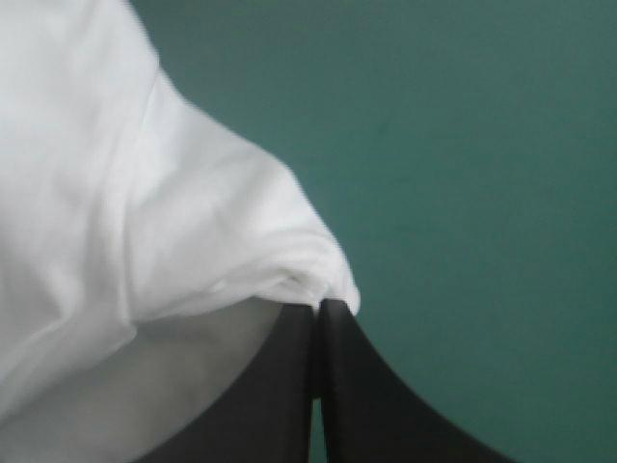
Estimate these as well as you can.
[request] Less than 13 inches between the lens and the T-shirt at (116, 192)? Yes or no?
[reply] Yes
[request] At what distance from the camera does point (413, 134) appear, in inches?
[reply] In this image, the depth of point (413, 134) is roughly 8.2 inches.
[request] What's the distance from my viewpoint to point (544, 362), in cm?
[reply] In this image, the depth of point (544, 362) is roughly 23.2 centimetres.
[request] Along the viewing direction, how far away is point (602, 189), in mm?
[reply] From where the picture was taken, point (602, 189) is about 240 millimetres away.
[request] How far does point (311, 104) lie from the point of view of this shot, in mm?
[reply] From where the picture was taken, point (311, 104) is about 197 millimetres away.
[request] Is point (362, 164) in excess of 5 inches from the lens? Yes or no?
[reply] Yes
